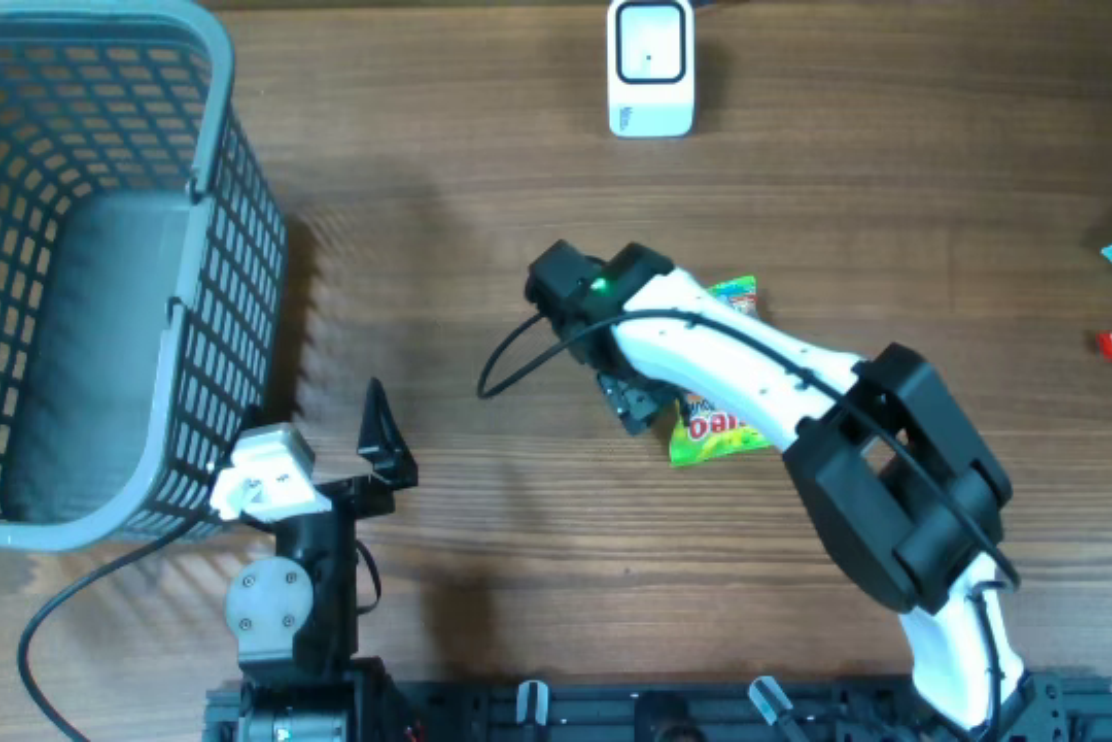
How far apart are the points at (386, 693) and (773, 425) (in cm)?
38.1
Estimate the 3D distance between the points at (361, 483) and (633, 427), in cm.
25.8
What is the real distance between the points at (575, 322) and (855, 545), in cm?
25.3
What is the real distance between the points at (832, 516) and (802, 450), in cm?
3.9
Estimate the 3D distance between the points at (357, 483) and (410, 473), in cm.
5.3
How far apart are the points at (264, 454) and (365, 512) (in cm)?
10.2
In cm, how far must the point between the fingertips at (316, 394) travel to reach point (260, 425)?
5.2
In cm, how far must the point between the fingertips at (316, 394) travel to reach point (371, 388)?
5.4
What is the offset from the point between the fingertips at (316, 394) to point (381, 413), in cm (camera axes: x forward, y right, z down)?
-1.0, 5.5, 1.4
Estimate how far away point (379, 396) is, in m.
0.746
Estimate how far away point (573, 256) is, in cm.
72.4
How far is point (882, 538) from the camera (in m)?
0.486
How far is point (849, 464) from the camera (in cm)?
47.6
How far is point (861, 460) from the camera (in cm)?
47.9
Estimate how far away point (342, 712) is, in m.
0.631
